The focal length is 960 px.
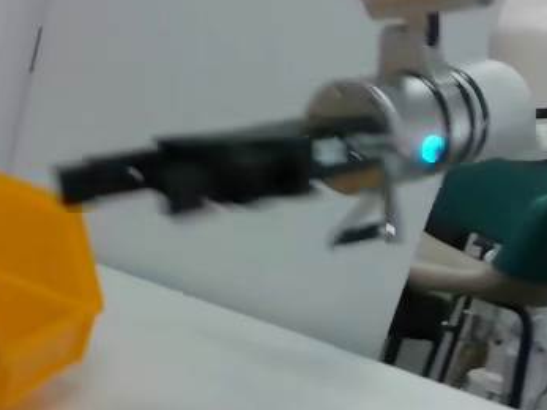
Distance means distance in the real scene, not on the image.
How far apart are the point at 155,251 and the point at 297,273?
14.0 cm

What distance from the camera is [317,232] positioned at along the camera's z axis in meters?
0.907

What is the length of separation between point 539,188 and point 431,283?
0.407 metres

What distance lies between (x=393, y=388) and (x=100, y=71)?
40.2 cm

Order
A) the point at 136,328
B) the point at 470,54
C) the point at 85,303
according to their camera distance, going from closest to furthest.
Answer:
1. the point at 85,303
2. the point at 136,328
3. the point at 470,54

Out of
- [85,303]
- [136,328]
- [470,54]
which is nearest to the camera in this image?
[85,303]

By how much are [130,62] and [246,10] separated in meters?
0.121

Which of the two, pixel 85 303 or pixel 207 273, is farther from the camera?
pixel 207 273

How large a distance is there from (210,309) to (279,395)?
0.176m

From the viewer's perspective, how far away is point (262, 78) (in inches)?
35.25

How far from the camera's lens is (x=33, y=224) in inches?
23.61

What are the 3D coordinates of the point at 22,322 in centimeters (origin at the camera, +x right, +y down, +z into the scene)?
(-16.0, 7.5, 60.1)

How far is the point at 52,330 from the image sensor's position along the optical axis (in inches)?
21.16

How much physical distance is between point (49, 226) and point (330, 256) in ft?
1.209

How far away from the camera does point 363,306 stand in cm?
91.2

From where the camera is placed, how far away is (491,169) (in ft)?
6.065

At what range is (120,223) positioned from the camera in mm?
936

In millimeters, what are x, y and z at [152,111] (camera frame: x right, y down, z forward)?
(-116, -90, 916)

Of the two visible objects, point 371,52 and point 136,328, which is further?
point 371,52

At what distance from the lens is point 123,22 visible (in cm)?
90.9

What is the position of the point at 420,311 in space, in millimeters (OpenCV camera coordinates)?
(372, 274, 2507)

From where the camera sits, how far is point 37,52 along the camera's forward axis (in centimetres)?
92.5

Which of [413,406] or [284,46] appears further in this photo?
[284,46]
